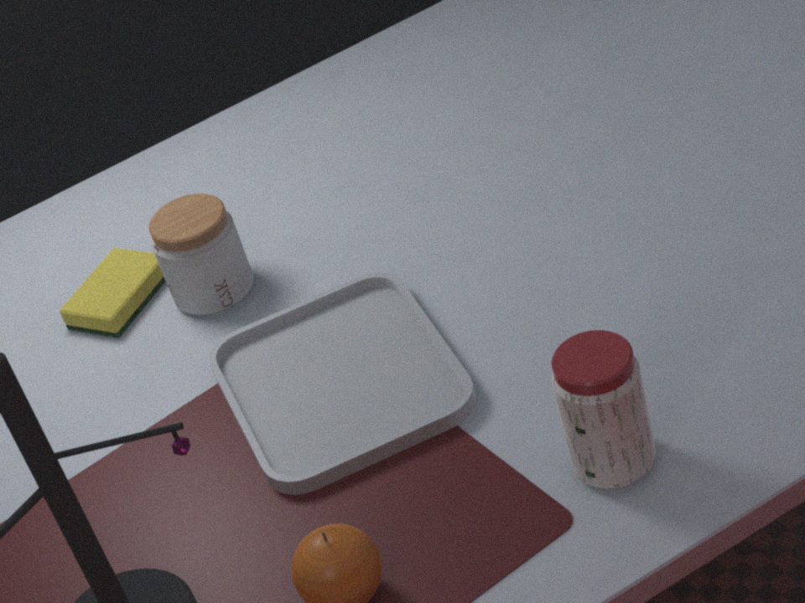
Is point column 115, row 562 farther from the camera than the nut near column 181, row 445? Yes or no?
yes
In this picture, how far from the camera is the sponge near column 114, row 293? Answer in a sentence.
The camera sees the sponge near column 114, row 293 at a depth of 1.75 metres.
How far apart, point to point, are the sponge near column 114, row 293 and the nut near column 181, row 445? Answer in a sentence.
Measured in 3D, the distance from the sponge near column 114, row 293 to the nut near column 181, row 445 is 0.50 metres.
Distance of the jar near column 200, row 254 from the lens? Answer in a sentence.
Judging by eye, the jar near column 200, row 254 is 1.68 metres from the camera.
Estimate the real-world distance between the jar near column 200, row 254 and point column 615, row 366. Answer in a sentence.
The estimated distance from point column 615, row 366 to the jar near column 200, row 254 is 0.50 metres.
